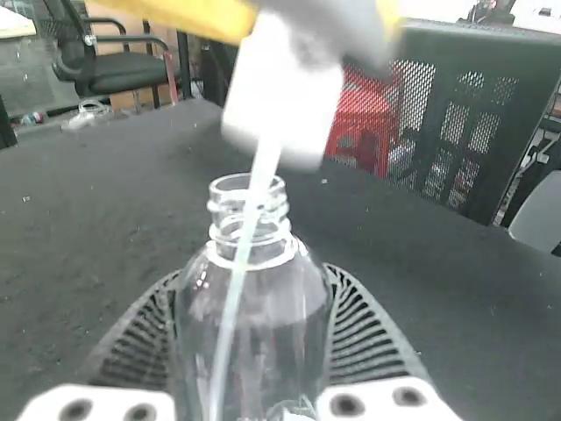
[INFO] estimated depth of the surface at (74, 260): 353 mm
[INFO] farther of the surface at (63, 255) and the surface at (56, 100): the surface at (56, 100)
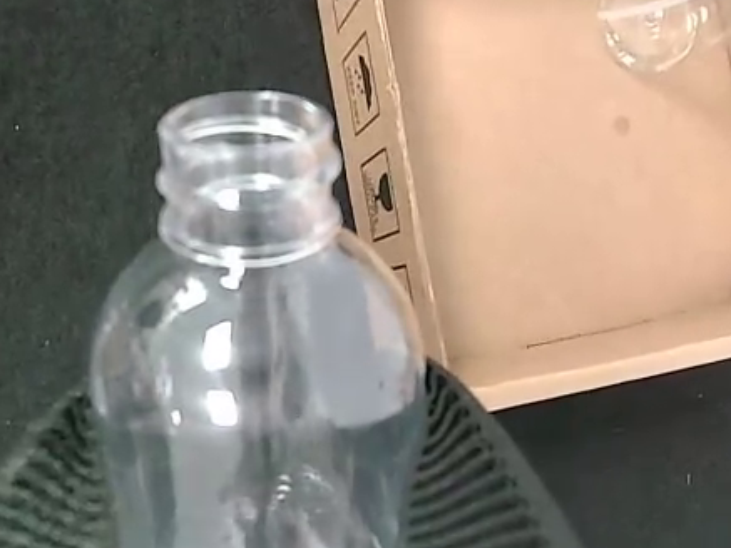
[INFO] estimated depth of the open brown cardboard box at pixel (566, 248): 245 mm
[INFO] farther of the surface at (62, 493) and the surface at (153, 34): the surface at (153, 34)
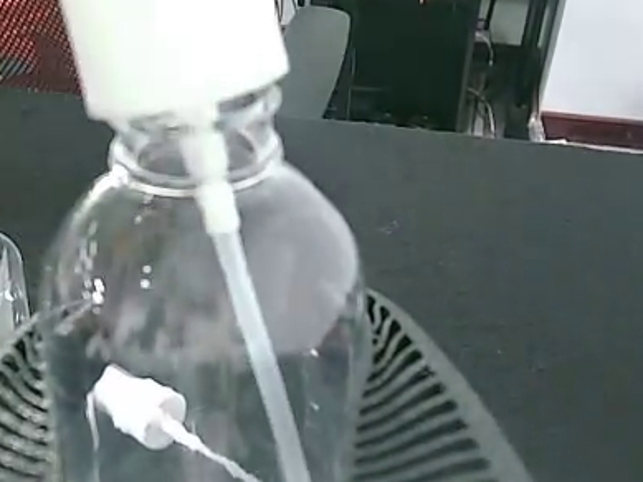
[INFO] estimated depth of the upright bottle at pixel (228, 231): 95 mm
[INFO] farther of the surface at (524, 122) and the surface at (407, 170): the surface at (524, 122)
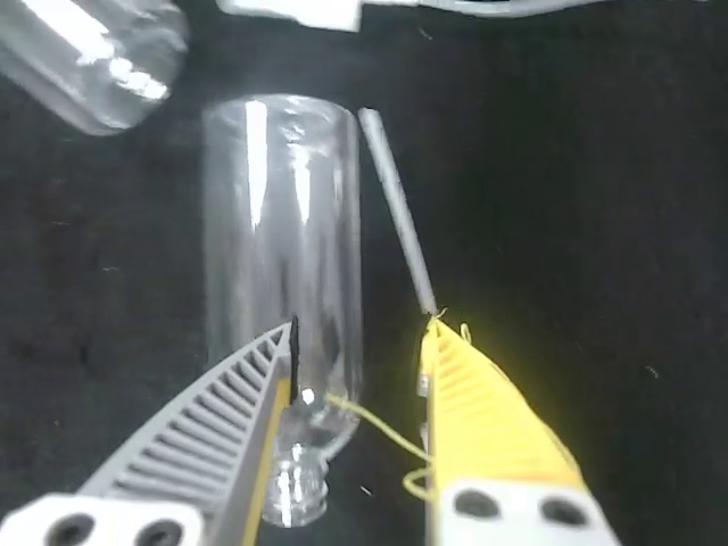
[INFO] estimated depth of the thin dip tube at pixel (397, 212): 175 mm
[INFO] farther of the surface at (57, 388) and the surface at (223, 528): the surface at (57, 388)
